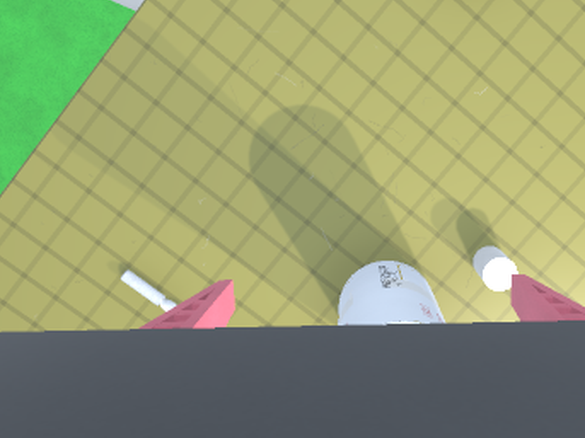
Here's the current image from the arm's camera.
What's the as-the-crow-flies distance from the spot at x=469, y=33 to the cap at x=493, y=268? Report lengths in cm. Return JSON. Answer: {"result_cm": 15.3}
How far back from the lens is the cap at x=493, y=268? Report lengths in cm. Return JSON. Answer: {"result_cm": 36.1}
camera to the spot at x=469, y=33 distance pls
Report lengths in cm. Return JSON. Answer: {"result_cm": 36.5}
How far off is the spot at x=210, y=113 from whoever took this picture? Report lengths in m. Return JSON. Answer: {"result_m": 0.392}
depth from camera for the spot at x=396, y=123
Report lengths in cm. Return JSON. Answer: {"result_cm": 38.1}
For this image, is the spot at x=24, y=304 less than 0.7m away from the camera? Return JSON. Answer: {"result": true}
